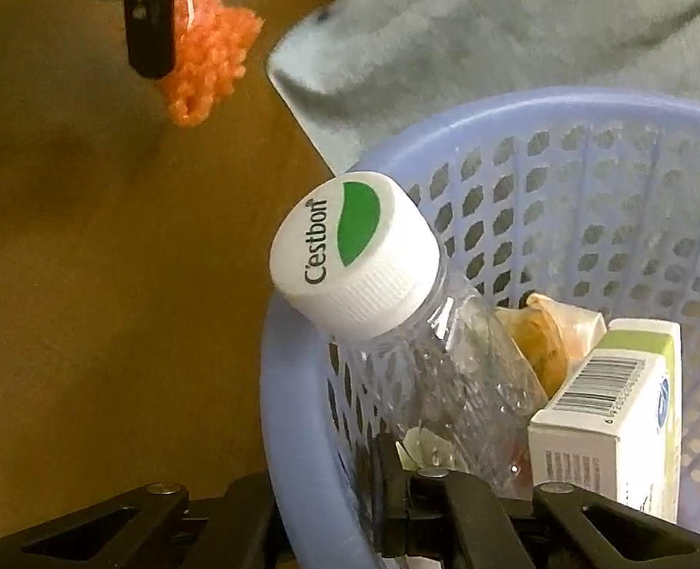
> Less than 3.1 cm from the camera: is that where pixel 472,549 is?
no
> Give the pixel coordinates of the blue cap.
This image doesn't seem to have a blue cap in it.
